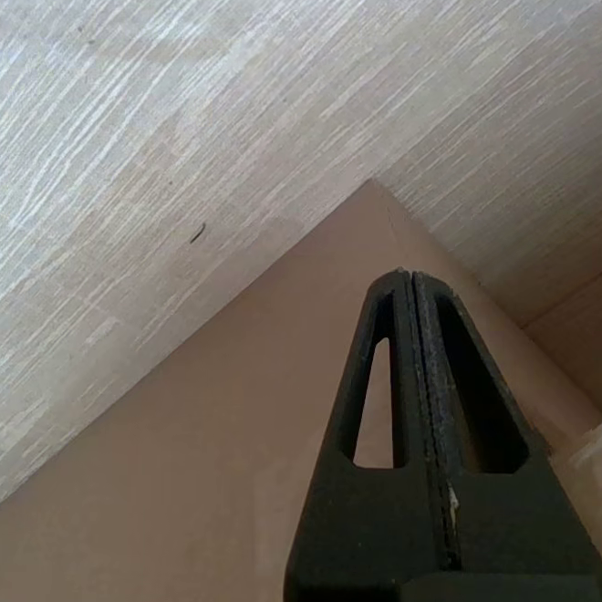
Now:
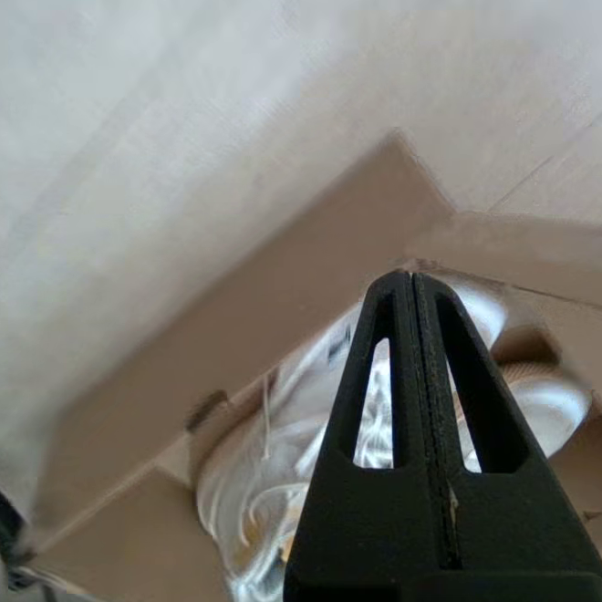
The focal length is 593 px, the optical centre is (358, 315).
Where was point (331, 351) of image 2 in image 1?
hidden
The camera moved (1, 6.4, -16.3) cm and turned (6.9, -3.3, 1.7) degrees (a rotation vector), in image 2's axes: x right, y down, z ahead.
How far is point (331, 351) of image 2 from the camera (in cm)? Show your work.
Match in image 1: hidden, so can't triangulate
Depth ≈ 31.6 cm
